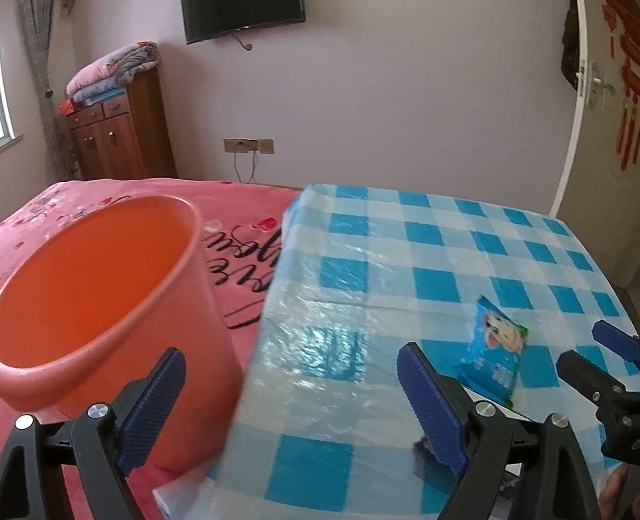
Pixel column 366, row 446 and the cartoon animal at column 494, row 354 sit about 5.4 inches from each other.
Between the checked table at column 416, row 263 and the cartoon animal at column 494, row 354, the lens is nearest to the cartoon animal.
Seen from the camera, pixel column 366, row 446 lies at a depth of 7.3 inches.
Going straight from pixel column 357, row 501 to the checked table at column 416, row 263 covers 10.9 inches.
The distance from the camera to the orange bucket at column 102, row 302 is 9.9 inches.
